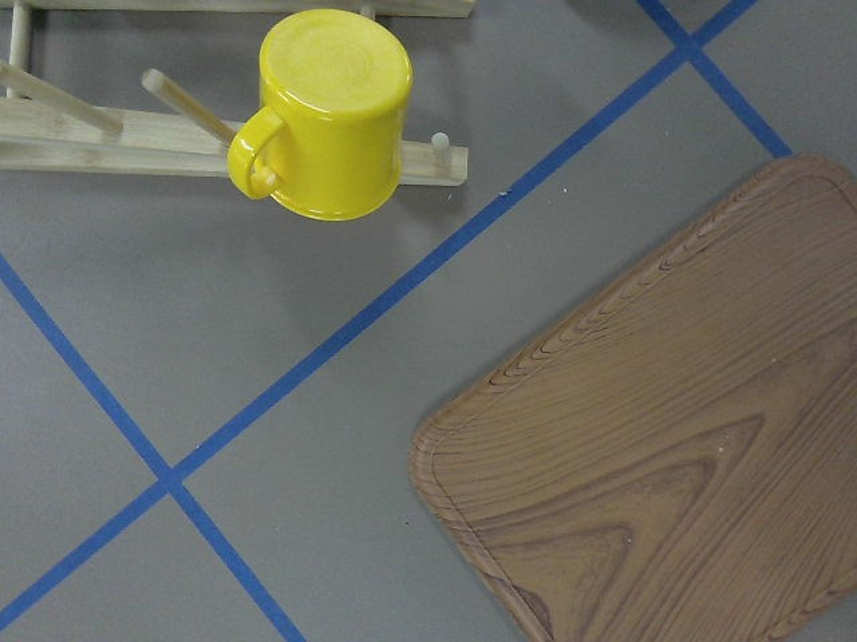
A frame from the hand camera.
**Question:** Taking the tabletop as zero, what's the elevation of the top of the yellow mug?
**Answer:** 0.115 metres

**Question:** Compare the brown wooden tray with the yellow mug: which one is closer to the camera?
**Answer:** the yellow mug

